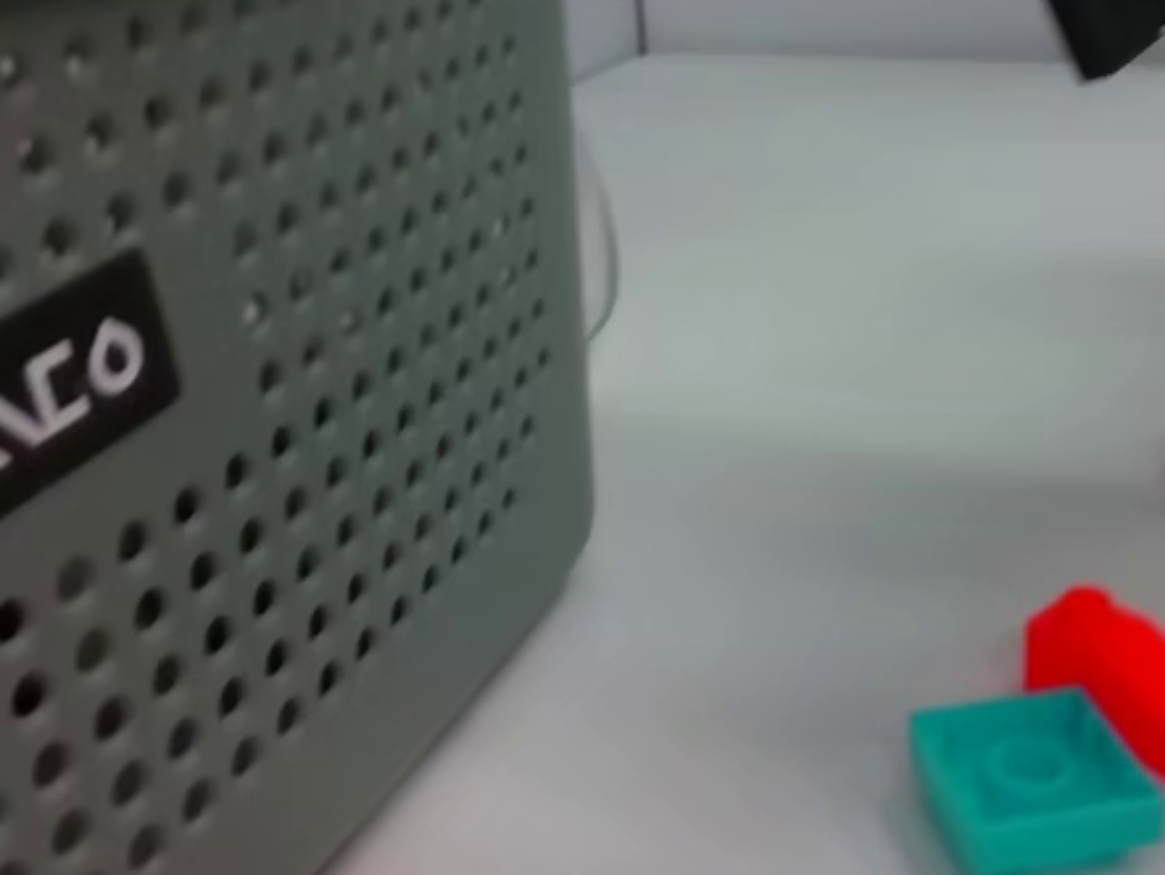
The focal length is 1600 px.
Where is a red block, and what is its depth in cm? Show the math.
Location: (1084, 641)
Opposite edges: (1099, 711), (1155, 625)
Apparent size = √((1155 - 1099)² + (711 - 625)²) = 103 px
Physical size ≈ 1.8 cm
Depth = focal length · physical size / apparent size = 1600 · 1.8 / 103 = 28.0 cm
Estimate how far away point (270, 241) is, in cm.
22.5
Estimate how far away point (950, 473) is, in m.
0.39
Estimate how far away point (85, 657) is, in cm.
20.1
